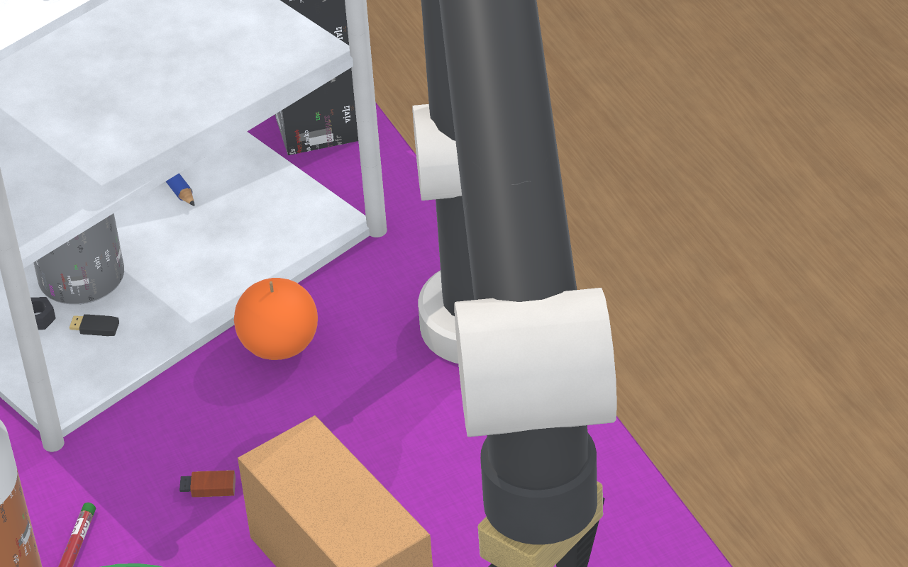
* **nearer to lens (the spot at column 410, row 135 / the spot at column 257, row 342):** the spot at column 257, row 342
* **foreground pick, the spot at column 494, row 382 vs the spot at column 20, row 373:** the spot at column 494, row 382
* **the plug at column 209, row 483 camera distance:** 1.93 m
* **range to the spot at column 297, row 399:** 2.01 m
